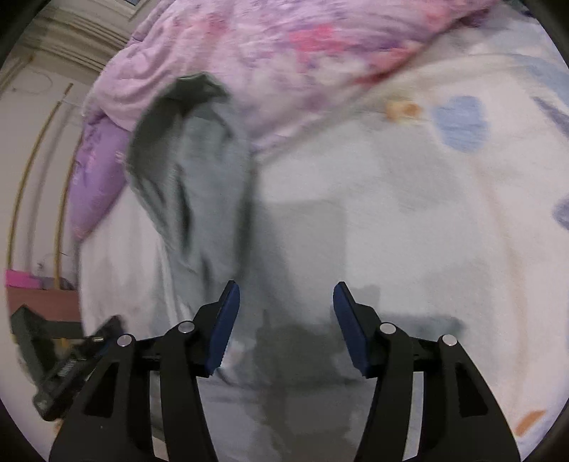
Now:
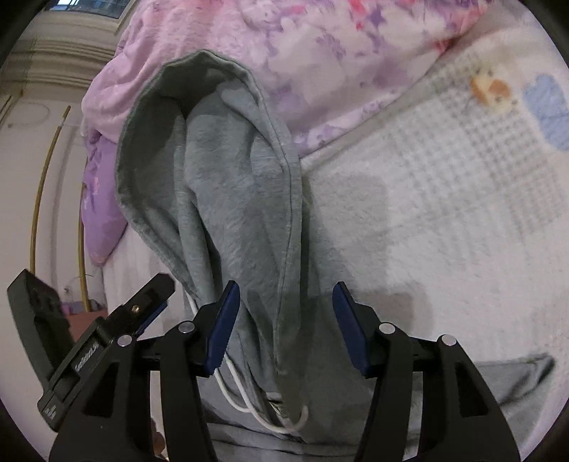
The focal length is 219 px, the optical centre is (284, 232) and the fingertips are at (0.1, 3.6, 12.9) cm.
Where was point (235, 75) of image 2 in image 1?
[223, 93]
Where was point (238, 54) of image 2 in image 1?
[228, 77]
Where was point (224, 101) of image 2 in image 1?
[213, 110]
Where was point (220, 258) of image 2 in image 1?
[195, 229]
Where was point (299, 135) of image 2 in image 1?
[256, 139]
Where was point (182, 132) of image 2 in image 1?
[179, 127]
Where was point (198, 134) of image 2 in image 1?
[190, 130]
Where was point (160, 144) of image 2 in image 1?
[162, 134]
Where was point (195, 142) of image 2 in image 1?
[187, 136]
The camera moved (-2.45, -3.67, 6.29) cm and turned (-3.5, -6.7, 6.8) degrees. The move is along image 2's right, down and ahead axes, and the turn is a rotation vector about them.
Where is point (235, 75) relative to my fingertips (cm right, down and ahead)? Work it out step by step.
Match in image 1: (223, 93)
Lens distortion: large, but it has little effect on this depth
Without the rotation = (223, 93) rotated by (3.5, 6.7, -6.8) degrees = (231, 85)
Disparity in y = 85 - 75 = 10 px
Pixels from centre = 85 - 232 = -147 px
Depth = (focal length * move down - pixels from centre * move ahead) / disparity = (219 * (-3.67) - (-147) * 6.29) / 10 = (-803.73 - (-924.63)) / 10 = 120.9 / 10 = 12.1 cm
Right of the camera ≈ -3.4 cm
Down from the camera ≈ -10.9 cm
Offset = (right, down, depth) - fingertips = (-3.4, -10.9, 12.1) - (0.1, 3.6, 12.9) = (-3.5, -14.5, -0.8) cm
Between the fingers? no
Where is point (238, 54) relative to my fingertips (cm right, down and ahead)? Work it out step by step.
Match in image 1: (228, 77)
Lens distortion: too large to triangulate
Depth by eye ≈ 11.8 cm
Right of the camera ≈ -3.3 cm
Down from the camera ≈ -13.0 cm
Offset = (right, down, depth) - fingertips = (-3.3, -13.0, 11.8) - (0.1, 3.6, 12.9) = (-3.4, -16.6, -1.1) cm
Between the fingers? no
